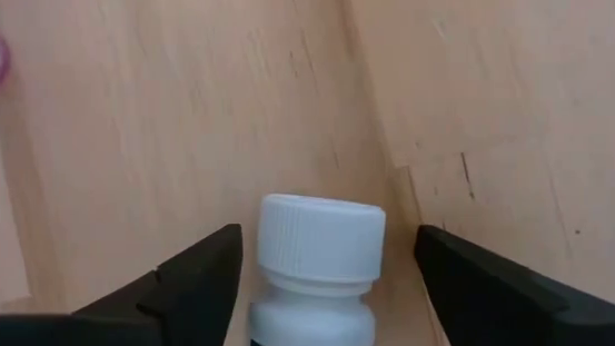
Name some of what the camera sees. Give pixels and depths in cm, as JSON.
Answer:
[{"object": "ribbed white cap", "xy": [320, 237], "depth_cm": 8.4}]

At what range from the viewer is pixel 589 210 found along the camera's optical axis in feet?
0.343

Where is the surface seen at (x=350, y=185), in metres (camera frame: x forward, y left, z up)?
(0.115, -0.014, -0.004)

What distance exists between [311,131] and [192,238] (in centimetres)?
5.4

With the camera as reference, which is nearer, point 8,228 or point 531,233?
point 531,233

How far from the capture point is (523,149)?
0.353ft

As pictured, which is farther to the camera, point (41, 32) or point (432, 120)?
point (41, 32)

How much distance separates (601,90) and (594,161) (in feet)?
0.068

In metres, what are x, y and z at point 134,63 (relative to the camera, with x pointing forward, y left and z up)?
(0.126, 0.062, 0.039)

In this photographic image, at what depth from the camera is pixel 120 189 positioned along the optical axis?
12.6 cm

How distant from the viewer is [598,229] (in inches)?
4.10

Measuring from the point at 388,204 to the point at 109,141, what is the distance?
0.099 m

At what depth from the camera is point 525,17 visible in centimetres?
10.8

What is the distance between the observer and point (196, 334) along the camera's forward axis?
70 millimetres

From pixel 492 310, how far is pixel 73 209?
13.6 centimetres

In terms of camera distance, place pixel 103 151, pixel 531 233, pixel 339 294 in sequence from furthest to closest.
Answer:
1. pixel 103 151
2. pixel 531 233
3. pixel 339 294

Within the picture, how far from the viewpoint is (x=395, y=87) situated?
0.113 meters

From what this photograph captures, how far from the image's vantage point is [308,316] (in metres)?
0.083
